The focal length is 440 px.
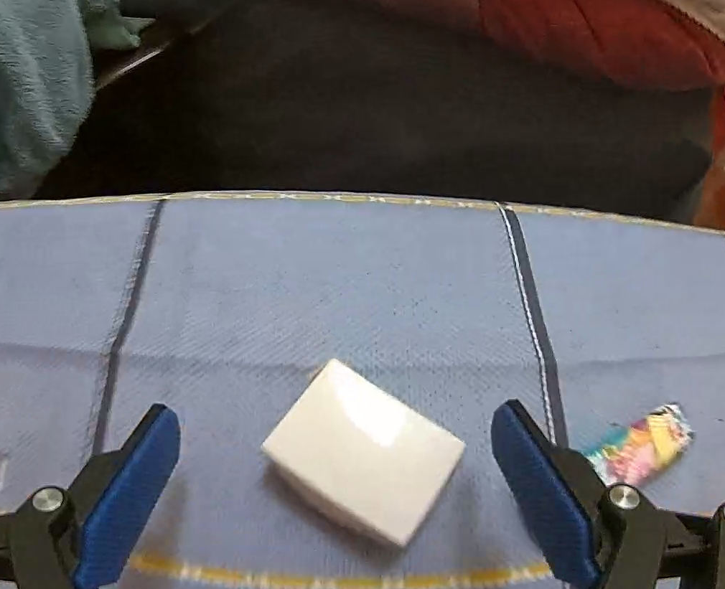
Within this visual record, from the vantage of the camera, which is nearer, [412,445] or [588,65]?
[412,445]

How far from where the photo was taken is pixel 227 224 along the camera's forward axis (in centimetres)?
18.4

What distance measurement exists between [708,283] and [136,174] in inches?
23.75

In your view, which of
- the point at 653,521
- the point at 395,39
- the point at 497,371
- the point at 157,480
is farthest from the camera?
the point at 395,39

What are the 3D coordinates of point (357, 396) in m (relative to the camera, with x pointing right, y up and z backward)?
(-0.001, -0.030, -0.127)

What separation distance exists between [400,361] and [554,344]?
0.06 m

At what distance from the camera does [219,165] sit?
0.56m

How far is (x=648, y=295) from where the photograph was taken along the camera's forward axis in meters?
0.18

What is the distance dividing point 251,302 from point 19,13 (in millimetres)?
359

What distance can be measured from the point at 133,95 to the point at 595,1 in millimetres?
481

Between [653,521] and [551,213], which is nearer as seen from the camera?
[653,521]

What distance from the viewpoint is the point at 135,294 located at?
0.16 meters

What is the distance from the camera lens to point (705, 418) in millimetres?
146

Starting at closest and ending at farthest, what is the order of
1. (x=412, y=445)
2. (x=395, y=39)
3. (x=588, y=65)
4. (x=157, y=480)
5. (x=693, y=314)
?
(x=157, y=480) < (x=412, y=445) < (x=693, y=314) < (x=588, y=65) < (x=395, y=39)

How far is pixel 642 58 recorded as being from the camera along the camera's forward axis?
0.22 metres

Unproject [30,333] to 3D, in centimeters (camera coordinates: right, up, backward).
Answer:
(-14.0, -1.8, -14.8)

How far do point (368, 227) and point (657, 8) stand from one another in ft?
0.83

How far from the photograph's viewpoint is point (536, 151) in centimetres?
32.8

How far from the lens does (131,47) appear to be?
15.89 inches

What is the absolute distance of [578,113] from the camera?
0.955 ft

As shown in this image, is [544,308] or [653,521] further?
[544,308]

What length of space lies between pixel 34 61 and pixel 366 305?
37.0cm

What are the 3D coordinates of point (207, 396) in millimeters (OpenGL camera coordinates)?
(-53, -35, -143)
